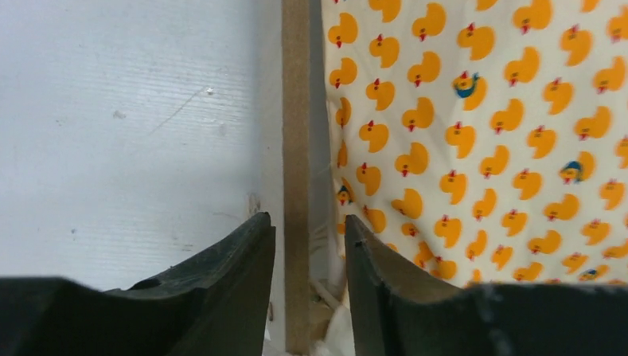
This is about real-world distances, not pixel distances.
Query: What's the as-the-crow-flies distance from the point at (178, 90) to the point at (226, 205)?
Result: ~10.2cm.
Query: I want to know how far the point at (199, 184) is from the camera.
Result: ~29.0cm.
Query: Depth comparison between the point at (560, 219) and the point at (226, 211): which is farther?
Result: The point at (226, 211).
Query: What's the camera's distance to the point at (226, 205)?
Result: ~29.7cm.
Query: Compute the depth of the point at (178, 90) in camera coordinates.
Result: ~27.9cm.
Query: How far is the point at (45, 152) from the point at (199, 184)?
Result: ~11.3cm.
